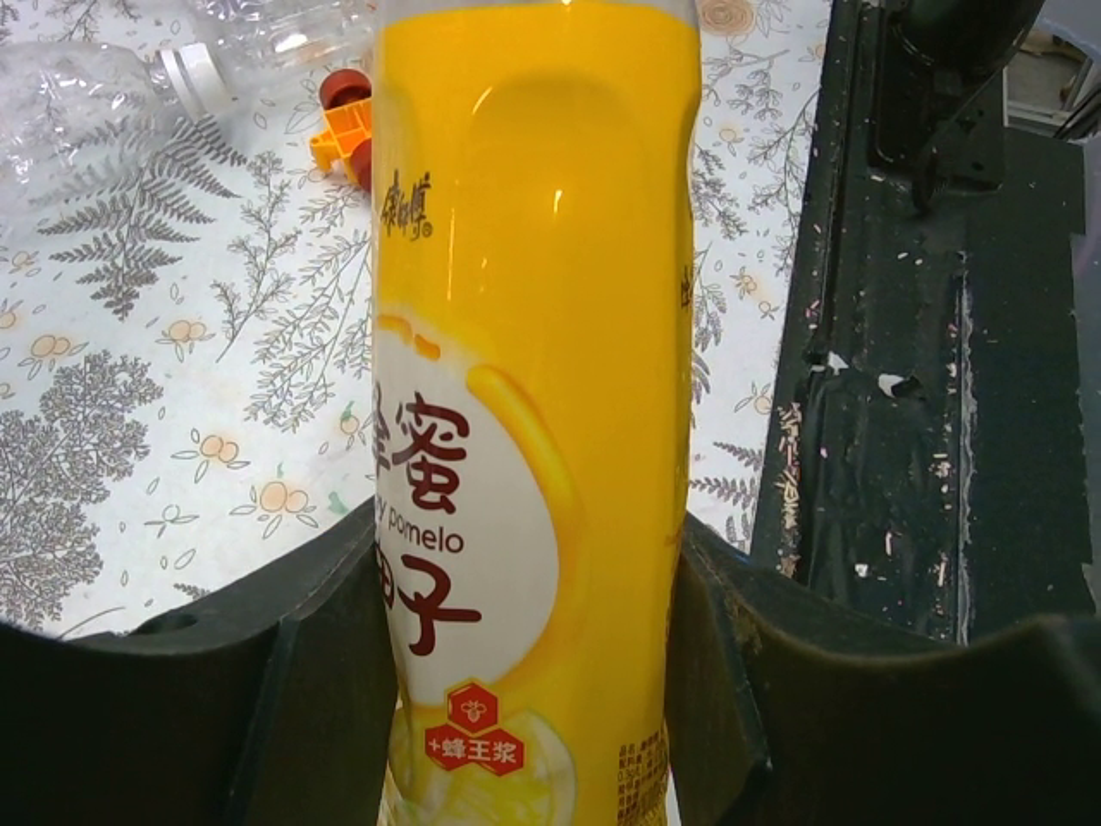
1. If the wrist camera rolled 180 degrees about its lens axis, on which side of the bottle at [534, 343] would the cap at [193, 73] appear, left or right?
right
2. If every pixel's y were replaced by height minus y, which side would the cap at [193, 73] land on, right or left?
left
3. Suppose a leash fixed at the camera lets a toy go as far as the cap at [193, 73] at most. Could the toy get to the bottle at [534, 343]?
yes
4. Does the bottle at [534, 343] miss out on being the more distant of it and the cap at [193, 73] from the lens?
yes
